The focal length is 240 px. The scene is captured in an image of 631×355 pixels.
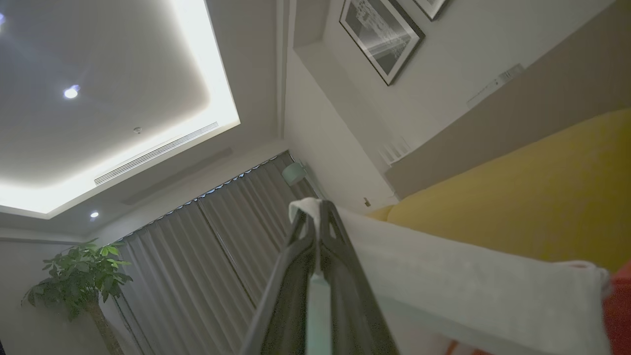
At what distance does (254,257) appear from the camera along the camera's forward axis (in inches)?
131.27

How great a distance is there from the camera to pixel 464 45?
48.66 inches

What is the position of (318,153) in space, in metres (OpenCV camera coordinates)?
(0.038, -0.276, 2.753)

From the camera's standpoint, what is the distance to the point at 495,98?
2.913ft

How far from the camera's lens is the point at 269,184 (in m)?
3.697

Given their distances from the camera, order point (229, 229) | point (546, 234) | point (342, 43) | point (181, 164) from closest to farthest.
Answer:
point (546, 234) < point (342, 43) < point (181, 164) < point (229, 229)

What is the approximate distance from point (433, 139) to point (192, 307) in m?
3.421

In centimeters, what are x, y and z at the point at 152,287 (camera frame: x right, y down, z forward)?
(-213.1, 143.3, 302.8)

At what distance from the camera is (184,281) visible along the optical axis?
3.106m

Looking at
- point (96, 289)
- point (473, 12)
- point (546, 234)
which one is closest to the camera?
point (546, 234)

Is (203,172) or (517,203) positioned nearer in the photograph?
(517,203)

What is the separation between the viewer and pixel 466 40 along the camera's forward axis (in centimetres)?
121.9

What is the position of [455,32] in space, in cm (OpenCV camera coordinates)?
(72.2, -74.9, 124.2)

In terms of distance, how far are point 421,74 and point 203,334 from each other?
12.097 ft

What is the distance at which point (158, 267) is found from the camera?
122.42 inches

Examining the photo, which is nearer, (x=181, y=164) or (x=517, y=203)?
(x=517, y=203)

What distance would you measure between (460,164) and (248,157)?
10.297 feet

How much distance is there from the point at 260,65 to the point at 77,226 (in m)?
2.947

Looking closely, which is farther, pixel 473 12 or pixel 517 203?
pixel 473 12

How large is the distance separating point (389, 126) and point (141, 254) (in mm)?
3467

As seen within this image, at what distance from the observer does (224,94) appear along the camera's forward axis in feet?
8.480

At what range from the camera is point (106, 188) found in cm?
249.6

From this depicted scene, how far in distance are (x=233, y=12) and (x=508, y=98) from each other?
191.9cm
